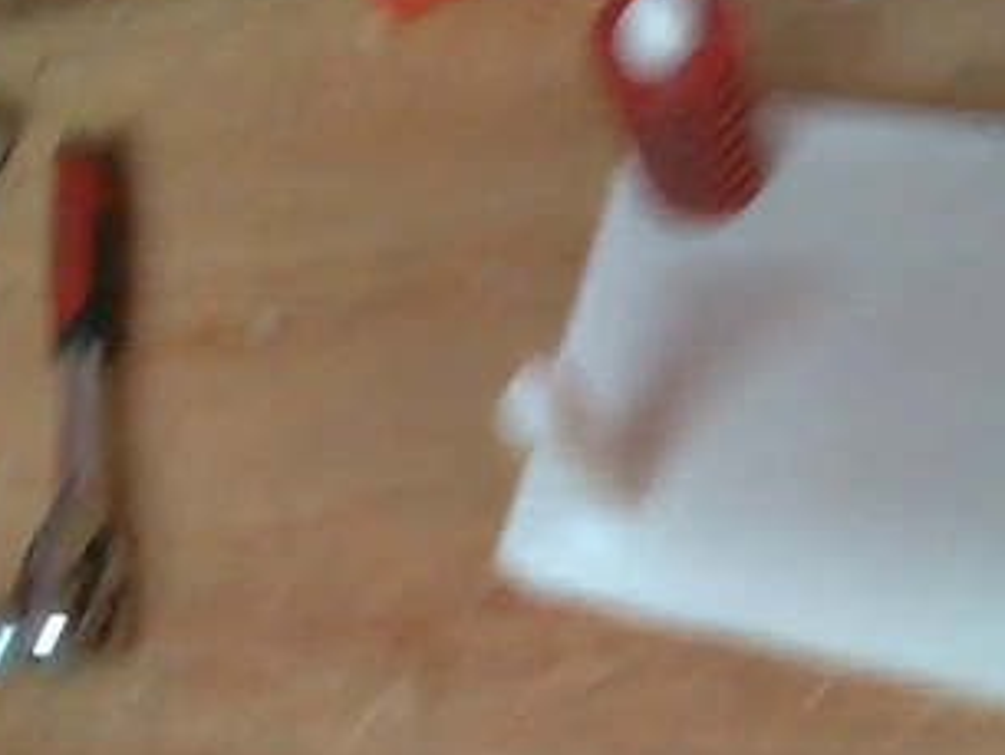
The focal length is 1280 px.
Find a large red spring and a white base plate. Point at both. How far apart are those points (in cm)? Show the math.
Large red spring: pixel (667, 34), depth ≈ 24.1 cm
White base plate: pixel (930, 403), depth ≈ 26.1 cm
Difference in the image plane ≈ 8.9 cm
Depth difference = 26.1 - 24.1 = 2.0 cm
Distance = sqrt(difference in the image plane^2 + depth difference^2) = sqrt(8.9^2 + 2.0^2) = 9.1 cm
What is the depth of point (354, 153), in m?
0.34
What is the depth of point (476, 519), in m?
0.30
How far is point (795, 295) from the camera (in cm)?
27.7
